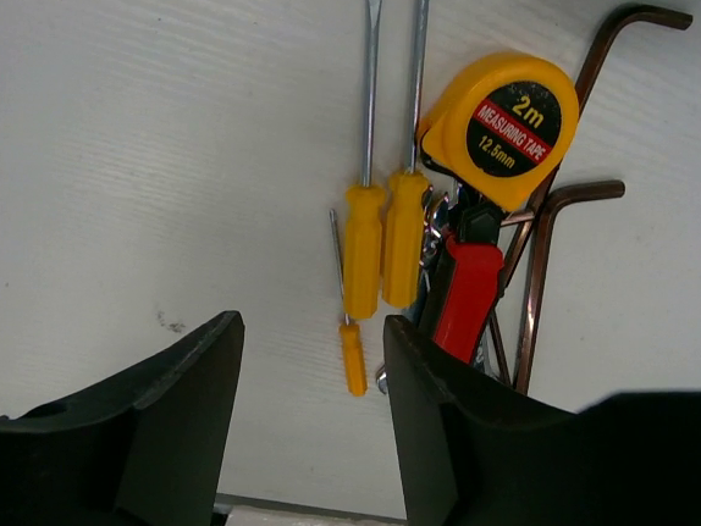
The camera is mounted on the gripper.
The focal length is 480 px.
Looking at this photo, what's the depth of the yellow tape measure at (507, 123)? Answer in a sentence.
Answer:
The yellow tape measure at (507, 123) appears at a camera distance of 0.194 meters.
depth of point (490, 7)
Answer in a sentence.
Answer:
The range from the camera to point (490, 7) is 0.191 meters.
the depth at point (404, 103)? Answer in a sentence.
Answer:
The photo places point (404, 103) at a depth of 0.206 meters.
